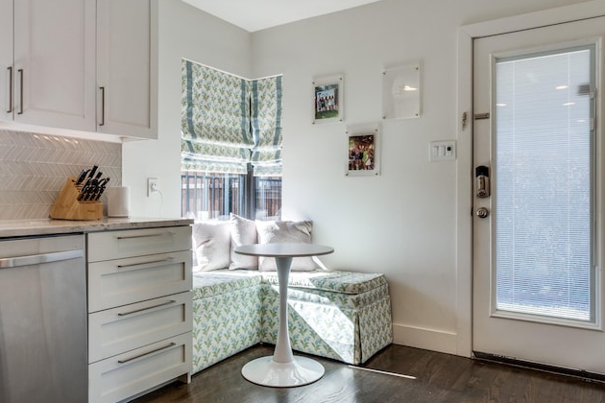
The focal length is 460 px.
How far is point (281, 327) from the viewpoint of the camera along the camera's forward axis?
2.60 metres

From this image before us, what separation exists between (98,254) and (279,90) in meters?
2.17

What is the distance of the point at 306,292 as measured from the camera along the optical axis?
290cm

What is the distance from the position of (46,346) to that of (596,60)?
119 inches

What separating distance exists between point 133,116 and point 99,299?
0.99m

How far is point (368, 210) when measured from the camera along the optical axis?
3.24 m

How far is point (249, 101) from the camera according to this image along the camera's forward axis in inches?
151

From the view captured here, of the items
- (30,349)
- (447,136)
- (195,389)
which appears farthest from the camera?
(447,136)

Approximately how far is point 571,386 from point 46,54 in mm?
3068

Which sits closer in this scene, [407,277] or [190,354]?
[190,354]

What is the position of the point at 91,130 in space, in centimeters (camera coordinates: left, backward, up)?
(103, -224, 35)

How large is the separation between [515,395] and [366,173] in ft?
5.35

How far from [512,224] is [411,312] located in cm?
88

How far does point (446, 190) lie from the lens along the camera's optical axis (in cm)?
292

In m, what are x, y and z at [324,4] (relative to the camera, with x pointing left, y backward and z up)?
(-0.15, -3.24, 1.41)

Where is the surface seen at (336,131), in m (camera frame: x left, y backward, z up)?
(-0.25, -3.38, 0.52)

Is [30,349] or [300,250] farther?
[300,250]

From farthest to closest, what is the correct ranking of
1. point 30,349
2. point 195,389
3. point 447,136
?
point 447,136 > point 195,389 > point 30,349

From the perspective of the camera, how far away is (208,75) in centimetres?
342

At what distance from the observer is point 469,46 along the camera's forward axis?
283 centimetres

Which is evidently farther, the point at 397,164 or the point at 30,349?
the point at 397,164

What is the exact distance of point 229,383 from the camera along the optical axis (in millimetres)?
2446

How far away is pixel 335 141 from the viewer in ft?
11.1
